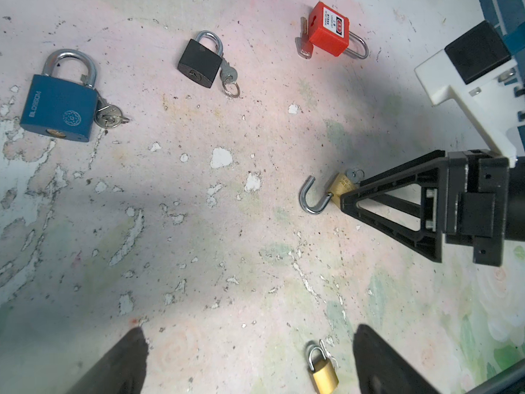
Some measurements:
If this photo were printed on thin paper and viewed through the back against a light, would the red safety padlock at (326, 33) appear to the right or left of the blue padlock at (62, 103)? Left.
If a cursor moved straight across the picture from left to right, would it pass the blue padlock at (62, 103) before the brass padlock at (324, 375)? Yes.
Would a small rightward shift of the gripper, as seen by the wrist camera, take it away from or toward the red safety padlock at (326, 33)? Toward.
Suppose a check flags an error unless the brass padlock at (324, 375) sits left of the gripper from the camera's view. Would the check pass? No.
